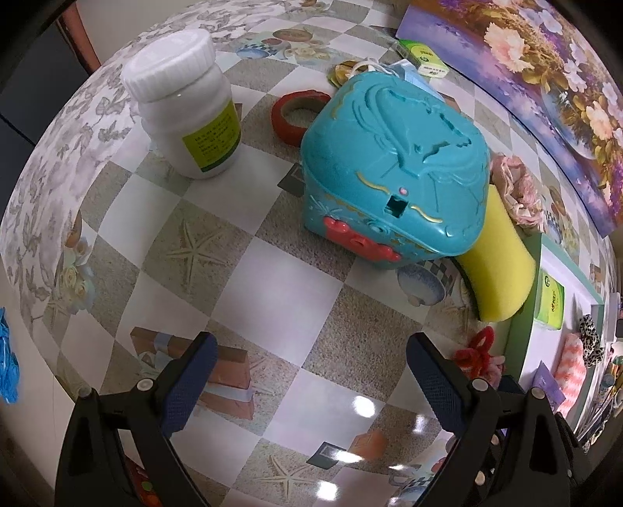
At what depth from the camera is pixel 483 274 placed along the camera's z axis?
13.6 cm

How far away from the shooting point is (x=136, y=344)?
5.30 inches

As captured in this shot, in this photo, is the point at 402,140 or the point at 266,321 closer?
the point at 402,140

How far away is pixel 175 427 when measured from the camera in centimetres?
5.8

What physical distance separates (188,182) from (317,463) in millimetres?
230

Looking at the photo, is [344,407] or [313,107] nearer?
[344,407]

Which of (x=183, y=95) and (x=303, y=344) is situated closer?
(x=183, y=95)

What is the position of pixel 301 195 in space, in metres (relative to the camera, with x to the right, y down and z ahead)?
(-0.006, -0.050, 0.160)

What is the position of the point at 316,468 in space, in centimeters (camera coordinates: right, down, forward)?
(0.4, 14.8, 13.1)

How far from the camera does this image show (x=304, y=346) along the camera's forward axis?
0.476ft

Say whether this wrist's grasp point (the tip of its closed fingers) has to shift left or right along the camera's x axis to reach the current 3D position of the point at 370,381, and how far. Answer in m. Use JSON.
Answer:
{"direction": "right", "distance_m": 0.041}

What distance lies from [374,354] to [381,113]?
138 mm

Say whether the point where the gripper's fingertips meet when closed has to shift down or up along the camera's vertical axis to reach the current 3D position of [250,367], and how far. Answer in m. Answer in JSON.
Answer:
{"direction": "down", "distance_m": 0.029}

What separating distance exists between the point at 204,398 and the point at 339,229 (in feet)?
0.46

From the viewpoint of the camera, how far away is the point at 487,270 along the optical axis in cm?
13.3

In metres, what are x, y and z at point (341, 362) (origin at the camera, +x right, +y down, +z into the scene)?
(0.020, 0.061, 0.145)

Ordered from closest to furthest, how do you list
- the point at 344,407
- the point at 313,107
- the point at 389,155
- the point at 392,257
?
1. the point at 389,155
2. the point at 392,257
3. the point at 344,407
4. the point at 313,107

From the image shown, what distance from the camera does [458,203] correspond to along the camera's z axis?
7.5cm

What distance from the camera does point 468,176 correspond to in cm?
7.6

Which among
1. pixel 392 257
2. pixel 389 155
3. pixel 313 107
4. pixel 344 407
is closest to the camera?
pixel 389 155

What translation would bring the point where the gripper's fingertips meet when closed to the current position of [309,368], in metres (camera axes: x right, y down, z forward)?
(0.000, 0.029, 0.012)

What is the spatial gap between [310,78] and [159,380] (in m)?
0.26

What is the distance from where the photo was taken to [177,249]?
0.15 m

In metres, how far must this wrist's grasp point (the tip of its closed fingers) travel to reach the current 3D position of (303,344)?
0.02

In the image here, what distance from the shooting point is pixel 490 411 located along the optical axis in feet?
0.16

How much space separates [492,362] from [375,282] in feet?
0.39

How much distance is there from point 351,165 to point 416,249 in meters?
0.04
